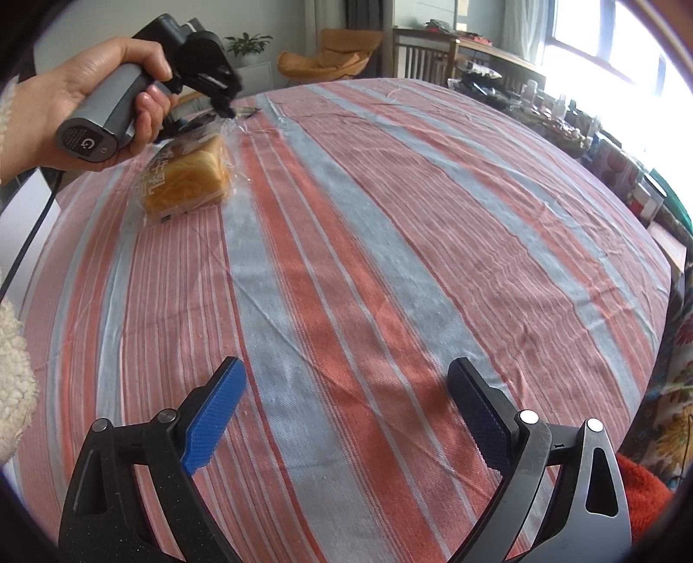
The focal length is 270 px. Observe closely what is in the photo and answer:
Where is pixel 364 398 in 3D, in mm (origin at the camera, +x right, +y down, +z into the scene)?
(10, 48, 108)

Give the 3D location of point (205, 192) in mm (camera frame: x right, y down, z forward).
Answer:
(-105, -72, 176)

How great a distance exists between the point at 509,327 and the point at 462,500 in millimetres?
92

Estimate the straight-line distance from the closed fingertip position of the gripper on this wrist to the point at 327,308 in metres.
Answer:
0.03

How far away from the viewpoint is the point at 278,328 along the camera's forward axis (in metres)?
0.13

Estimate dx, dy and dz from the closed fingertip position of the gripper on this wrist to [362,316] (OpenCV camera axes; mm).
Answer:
(9, -22, 3)

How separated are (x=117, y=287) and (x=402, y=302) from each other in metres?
0.20

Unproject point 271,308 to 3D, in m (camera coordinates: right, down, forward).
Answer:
(-0.037, 0.011, 0.136)

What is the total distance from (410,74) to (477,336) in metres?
2.33

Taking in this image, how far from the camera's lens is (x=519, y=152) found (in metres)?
0.26

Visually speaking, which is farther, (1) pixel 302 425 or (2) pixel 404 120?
(2) pixel 404 120

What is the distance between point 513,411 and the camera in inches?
2.68

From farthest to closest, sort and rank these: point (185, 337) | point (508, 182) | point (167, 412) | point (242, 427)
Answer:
1. point (508, 182)
2. point (185, 337)
3. point (242, 427)
4. point (167, 412)

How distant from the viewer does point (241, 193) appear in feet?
0.66

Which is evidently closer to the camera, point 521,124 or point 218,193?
point 218,193

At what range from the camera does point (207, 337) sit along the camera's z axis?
0.13 m

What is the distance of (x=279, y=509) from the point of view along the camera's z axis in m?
0.08

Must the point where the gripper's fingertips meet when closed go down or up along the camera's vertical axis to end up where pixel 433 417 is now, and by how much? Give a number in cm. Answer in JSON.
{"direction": "down", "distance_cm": 2.0}

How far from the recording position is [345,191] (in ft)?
0.64

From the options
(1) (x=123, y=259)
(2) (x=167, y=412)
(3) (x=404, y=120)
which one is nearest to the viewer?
(2) (x=167, y=412)

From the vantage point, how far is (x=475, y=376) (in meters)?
0.09

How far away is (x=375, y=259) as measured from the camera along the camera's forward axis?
15.4 centimetres

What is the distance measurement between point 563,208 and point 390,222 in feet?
0.65

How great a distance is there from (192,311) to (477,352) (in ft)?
0.51

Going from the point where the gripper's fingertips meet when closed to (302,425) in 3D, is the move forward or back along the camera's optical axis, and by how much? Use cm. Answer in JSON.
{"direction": "back", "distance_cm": 2.8}

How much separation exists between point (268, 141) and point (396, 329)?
0.26m

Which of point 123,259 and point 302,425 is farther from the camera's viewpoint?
point 123,259
